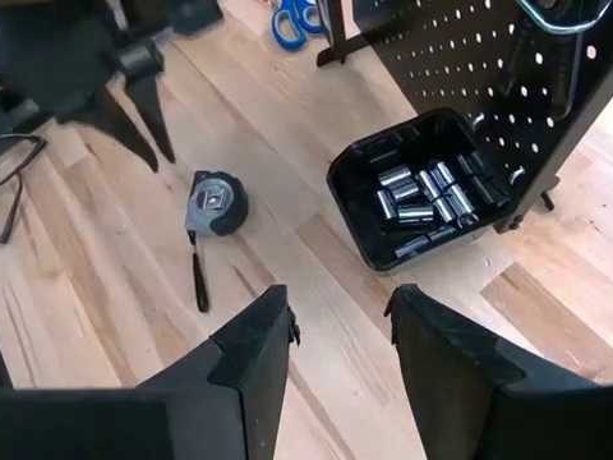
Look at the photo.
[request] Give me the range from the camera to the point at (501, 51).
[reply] Approx. 248 mm.
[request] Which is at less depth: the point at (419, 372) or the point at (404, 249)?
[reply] The point at (419, 372).
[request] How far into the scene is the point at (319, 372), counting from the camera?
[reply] Approx. 366 mm.
